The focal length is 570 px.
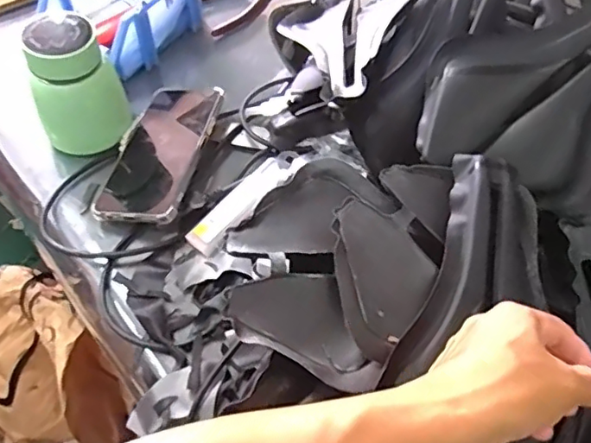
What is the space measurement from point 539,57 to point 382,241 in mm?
196

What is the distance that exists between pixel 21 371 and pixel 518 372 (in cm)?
104.9

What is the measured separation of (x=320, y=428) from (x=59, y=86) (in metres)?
0.398

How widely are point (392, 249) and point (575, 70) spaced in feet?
0.678

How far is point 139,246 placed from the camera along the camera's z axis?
496mm

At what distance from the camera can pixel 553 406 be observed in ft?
0.920

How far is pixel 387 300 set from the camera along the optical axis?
36.9 cm

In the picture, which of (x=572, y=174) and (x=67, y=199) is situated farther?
(x=67, y=199)

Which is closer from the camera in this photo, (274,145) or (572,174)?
(572,174)

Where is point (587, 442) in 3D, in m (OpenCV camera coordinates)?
(0.182, 0.135, 0.362)

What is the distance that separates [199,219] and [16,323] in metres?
0.760

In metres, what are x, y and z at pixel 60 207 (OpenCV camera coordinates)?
(-0.211, -0.015, 0.519)

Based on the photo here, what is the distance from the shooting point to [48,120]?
1.764 ft

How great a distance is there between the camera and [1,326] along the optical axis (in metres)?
1.123

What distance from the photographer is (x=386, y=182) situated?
41.8 centimetres

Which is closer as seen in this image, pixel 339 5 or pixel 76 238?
pixel 76 238

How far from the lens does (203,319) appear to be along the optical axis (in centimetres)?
45.0

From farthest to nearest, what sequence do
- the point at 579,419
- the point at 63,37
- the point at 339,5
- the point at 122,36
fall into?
the point at 339,5
the point at 122,36
the point at 63,37
the point at 579,419

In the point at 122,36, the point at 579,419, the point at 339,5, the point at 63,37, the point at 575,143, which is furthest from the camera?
the point at 339,5

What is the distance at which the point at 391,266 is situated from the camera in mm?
376

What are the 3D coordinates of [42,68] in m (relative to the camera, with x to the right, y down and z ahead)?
(-0.219, -0.134, 0.489)

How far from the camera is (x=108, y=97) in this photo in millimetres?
543
